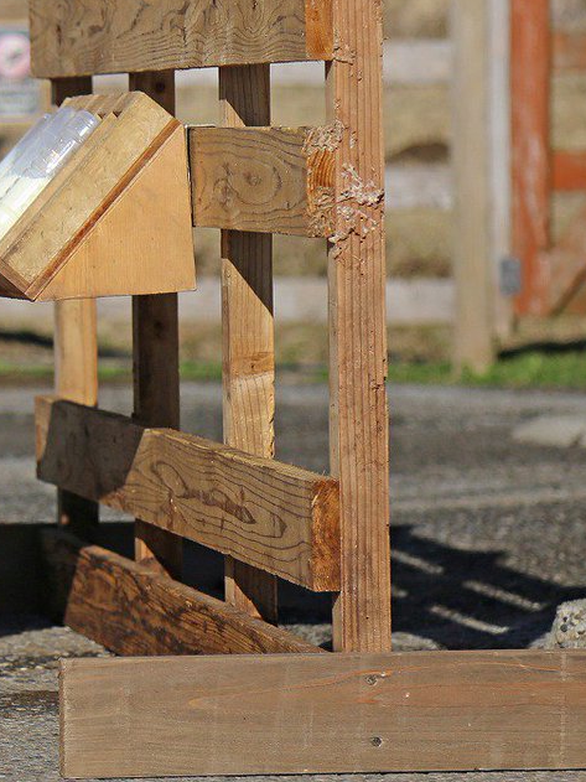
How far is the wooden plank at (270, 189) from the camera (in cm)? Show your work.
Opposite edges: (190, 182), (334, 182)
True span ~ 34.6 cm
Apparent span = 334 - 190 = 144 px
Focal length ~ 3960 px
Distance from the camera = focal length * true span / apparent span = 3960 * 34.6 / 144 = 951.5 cm
